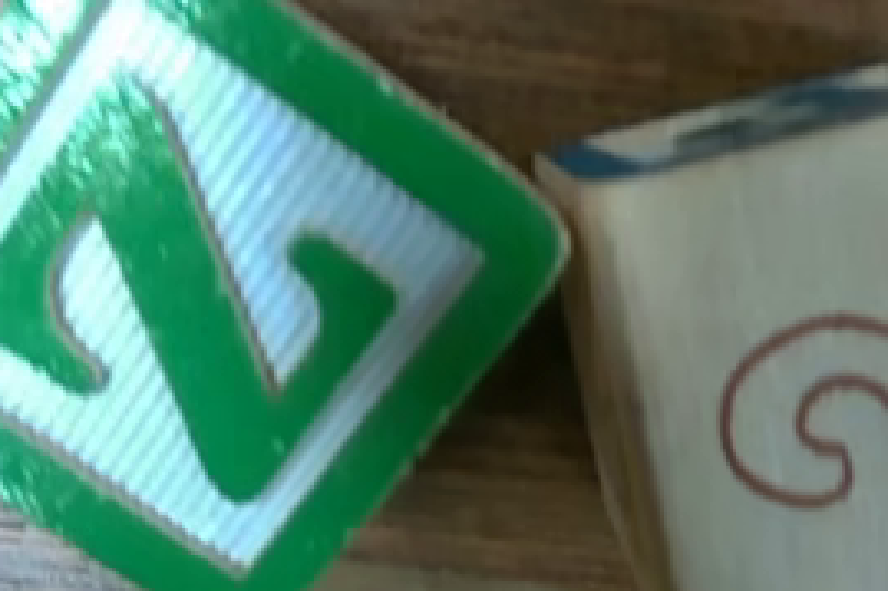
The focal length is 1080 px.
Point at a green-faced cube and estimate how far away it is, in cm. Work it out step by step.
Location: (203, 269)
Endpoints: (31, 513), (339, 44)
Span in pixels = sqrt((339 - 31)^2 + (513 - 44)^2) = 561 px
Actual span ≈ 3.0 cm
Depth = focal length * actual span / span in pixels = 1080 * 3.0 / 561 = 5.8 cm
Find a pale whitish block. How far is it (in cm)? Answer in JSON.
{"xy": [869, 285], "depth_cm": 5.5}
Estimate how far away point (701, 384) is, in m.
0.057
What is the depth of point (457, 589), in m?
0.090
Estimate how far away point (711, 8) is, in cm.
7.9
